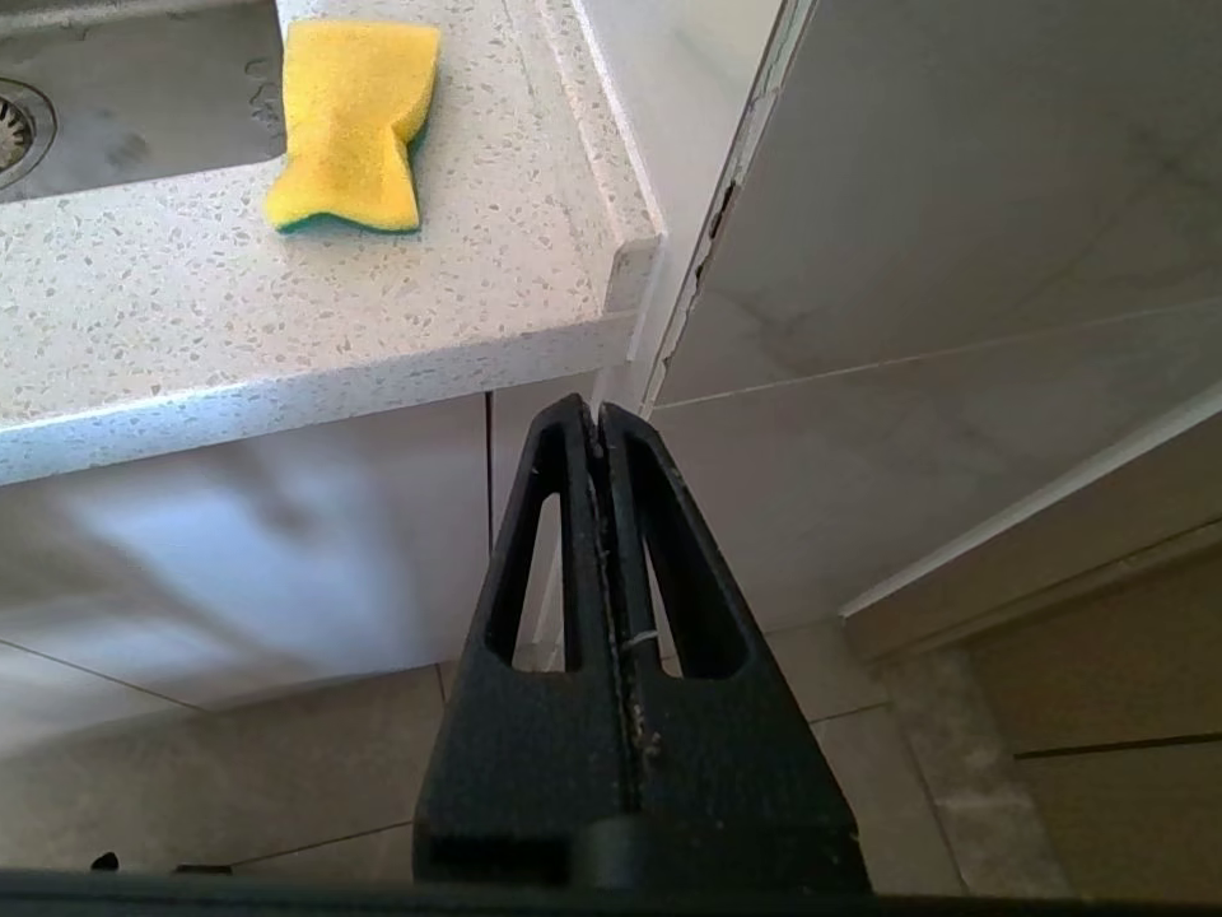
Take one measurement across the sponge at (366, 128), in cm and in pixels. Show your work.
Real size ~ 5.5 cm
Endpoints: (284, 119), (419, 135)
Size in the image = sqrt((419 - 284)**2 + (135 - 119)**2) = 136 px
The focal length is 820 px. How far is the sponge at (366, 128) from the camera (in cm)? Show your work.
Distance = focal length * real size / size in the image = 820 * 5.5 / 136 = 33.2 cm
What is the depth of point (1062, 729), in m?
0.945
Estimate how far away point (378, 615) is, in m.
0.782
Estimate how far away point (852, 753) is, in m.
1.119
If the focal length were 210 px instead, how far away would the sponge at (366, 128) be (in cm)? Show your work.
Distance = focal length * real size / size in the image = 210 * 5.5 / 136 = 8.5 cm
